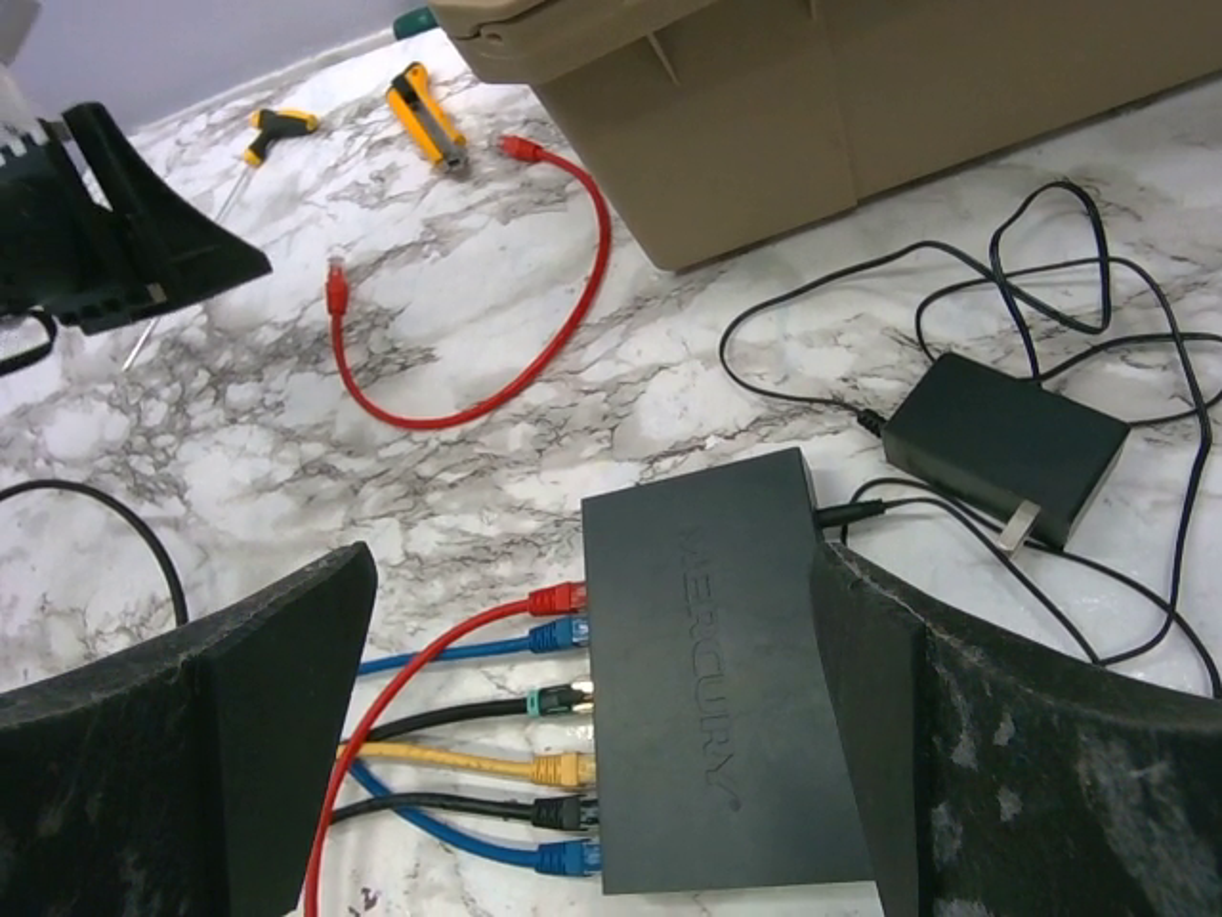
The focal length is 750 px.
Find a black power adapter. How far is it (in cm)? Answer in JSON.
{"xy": [1003, 444], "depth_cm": 26.9}
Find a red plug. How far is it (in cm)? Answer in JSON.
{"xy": [558, 600], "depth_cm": 33.4}
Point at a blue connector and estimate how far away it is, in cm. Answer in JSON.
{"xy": [569, 858], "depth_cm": 28.8}
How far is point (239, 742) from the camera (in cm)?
9.7
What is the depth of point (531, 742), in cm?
33.1
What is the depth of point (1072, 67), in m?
0.303
